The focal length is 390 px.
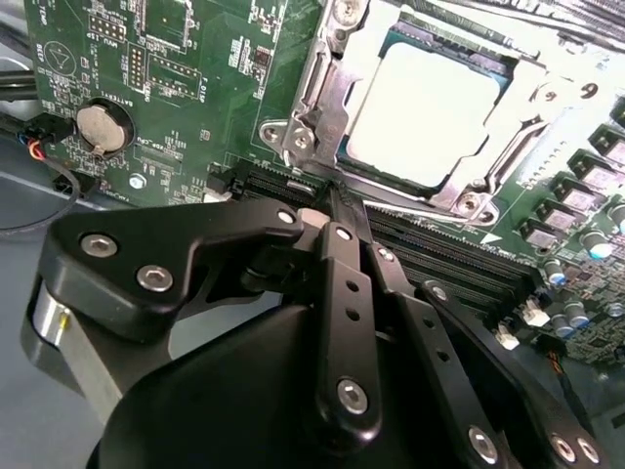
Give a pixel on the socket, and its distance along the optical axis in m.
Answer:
(317, 98), 0.136 m

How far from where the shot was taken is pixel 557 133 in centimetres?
13.6

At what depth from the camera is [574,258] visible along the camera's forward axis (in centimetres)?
16.8

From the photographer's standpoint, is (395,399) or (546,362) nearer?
(395,399)

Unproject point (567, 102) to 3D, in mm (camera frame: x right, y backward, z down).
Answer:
(85, -126, -43)

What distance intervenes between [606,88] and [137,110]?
169 mm

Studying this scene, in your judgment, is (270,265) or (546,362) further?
(546,362)

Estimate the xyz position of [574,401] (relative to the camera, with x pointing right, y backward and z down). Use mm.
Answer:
(124, -180, 80)

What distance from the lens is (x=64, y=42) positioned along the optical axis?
14.3cm

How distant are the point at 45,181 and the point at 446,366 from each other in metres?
0.192

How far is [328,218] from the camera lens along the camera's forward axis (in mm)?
135

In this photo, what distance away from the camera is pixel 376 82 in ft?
0.419

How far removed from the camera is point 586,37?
11.5 centimetres

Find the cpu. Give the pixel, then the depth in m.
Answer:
(430,103), 0.128 m

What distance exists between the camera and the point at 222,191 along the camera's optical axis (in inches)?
5.96

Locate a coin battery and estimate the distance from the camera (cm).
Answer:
[103,128], 15.7 cm

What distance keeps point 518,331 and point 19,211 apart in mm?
231

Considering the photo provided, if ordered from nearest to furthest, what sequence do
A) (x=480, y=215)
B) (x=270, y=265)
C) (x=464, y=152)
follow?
(x=270, y=265) < (x=464, y=152) < (x=480, y=215)

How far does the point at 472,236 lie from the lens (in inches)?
6.67

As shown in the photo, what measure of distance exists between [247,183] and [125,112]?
0.057m
